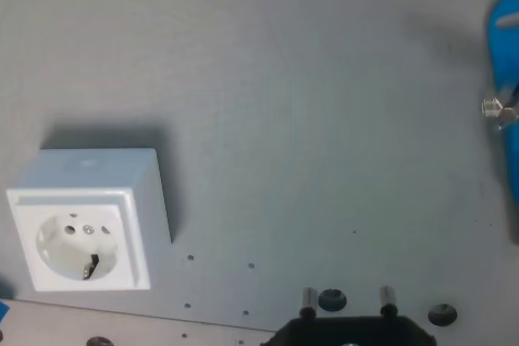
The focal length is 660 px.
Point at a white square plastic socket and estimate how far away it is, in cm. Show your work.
Location: (87, 206)
Edges: (15, 221), (165, 217)
Span in the image = √((165 − 15)² + (221 − 217)²) = 150 px
Real span ≈ 7.4 cm
Distance from the camera = focal length × real span ÷ span in the image = 660 × 7.4 ÷ 150 = 32.6 cm
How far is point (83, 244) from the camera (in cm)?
34.4
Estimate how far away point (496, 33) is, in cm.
31.6
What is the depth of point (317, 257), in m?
0.39
